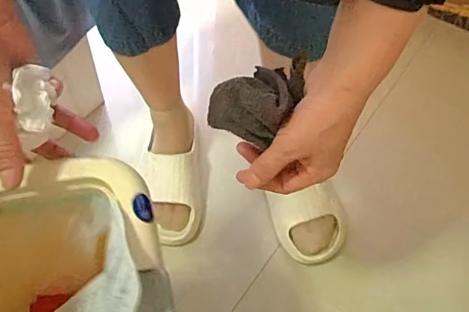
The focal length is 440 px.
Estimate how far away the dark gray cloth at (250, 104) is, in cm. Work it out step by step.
Edge pixels: (209, 97), (303, 96)
Physical size ~ 7.6 cm
Size in pixels = sqrt((303 - 209)**2 + (97 - 96)**2) = 94 px
Depth = focal length * physical size / size in pixels = 440 * 7.6 / 94 = 35.6 cm
